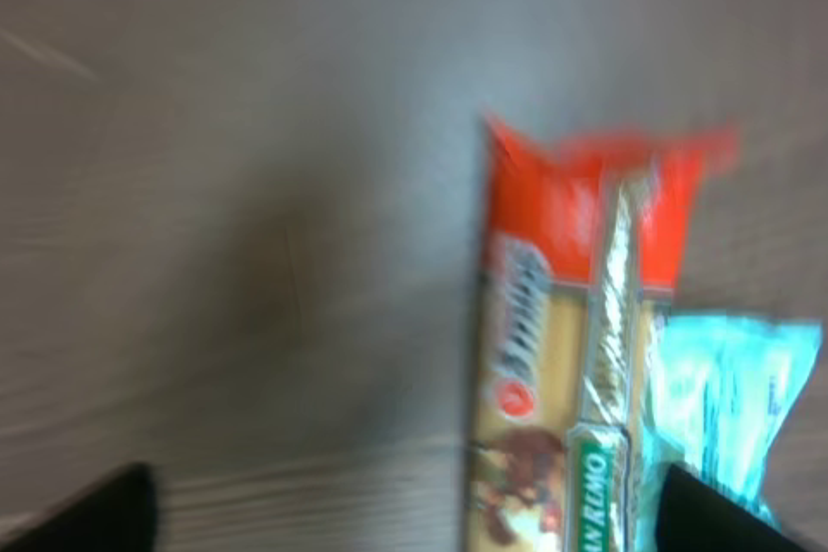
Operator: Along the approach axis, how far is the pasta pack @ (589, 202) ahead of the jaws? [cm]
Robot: roughly 12.1 centimetres
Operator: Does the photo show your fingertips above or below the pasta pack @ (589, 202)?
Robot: below
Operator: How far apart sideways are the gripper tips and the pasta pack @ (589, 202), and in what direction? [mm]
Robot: right by 68 millimetres
